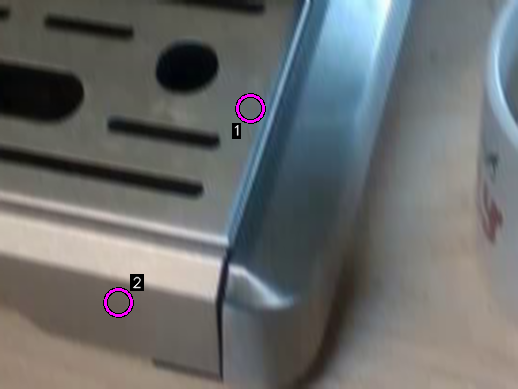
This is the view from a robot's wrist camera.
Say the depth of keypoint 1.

33.8 cm or so.

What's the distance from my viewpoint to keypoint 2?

I'd say 33.1 cm.

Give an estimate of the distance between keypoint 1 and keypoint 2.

6.8 cm or so.

